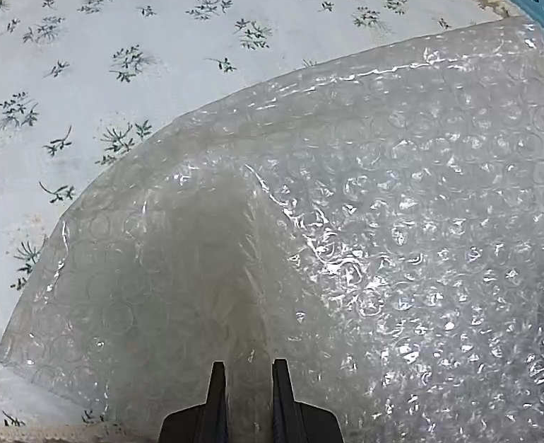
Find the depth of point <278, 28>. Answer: 373 millimetres
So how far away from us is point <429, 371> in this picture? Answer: 128 millimetres
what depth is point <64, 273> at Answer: 126 millimetres
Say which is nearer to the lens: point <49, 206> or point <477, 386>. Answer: point <477, 386>
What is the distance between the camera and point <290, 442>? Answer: 76 millimetres
